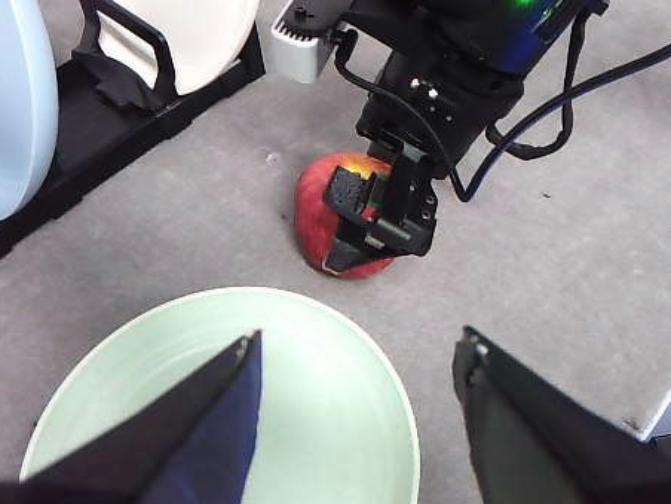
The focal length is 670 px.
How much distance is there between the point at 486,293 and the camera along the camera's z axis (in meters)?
0.423

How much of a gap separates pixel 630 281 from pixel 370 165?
0.592 feet

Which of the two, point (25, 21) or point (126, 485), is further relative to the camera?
point (25, 21)

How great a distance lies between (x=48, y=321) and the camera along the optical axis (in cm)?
43.5

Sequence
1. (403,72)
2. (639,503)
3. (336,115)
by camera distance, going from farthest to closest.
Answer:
(336,115) > (403,72) > (639,503)

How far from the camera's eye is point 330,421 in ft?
1.237

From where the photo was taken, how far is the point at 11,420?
1.320 feet

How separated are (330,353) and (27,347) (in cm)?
18.9

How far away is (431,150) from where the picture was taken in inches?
13.31

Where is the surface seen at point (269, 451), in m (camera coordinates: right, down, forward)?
(-0.035, 0.107, 0.373)

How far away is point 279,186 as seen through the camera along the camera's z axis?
0.482m

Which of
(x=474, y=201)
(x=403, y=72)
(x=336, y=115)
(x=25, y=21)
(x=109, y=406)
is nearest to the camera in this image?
(x=403, y=72)

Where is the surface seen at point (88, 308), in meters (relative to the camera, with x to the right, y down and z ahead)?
(-0.157, 0.035, 0.438)

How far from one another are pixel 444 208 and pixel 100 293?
0.768ft

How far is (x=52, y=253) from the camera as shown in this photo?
0.463m

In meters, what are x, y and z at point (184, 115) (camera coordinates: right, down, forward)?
(-0.114, -0.103, 0.509)

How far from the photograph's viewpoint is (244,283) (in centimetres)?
44.0

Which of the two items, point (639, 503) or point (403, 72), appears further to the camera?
point (403, 72)

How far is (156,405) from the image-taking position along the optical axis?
0.333 feet

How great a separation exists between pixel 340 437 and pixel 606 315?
0.580 ft

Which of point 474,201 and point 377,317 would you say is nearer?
point 377,317

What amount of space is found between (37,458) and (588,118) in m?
0.424

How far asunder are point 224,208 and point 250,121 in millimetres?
85
